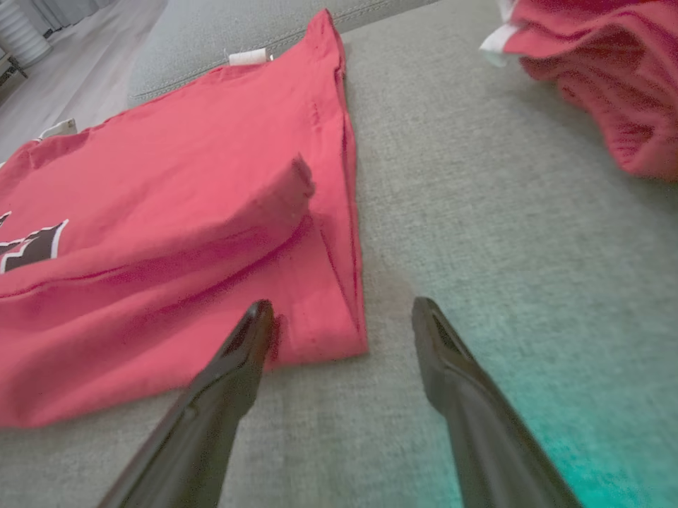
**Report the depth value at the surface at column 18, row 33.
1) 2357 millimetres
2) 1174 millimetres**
1) 2357 millimetres

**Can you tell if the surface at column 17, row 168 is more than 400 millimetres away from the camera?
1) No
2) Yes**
1) No

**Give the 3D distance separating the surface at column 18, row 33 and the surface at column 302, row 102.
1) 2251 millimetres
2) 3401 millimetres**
2) 3401 millimetres

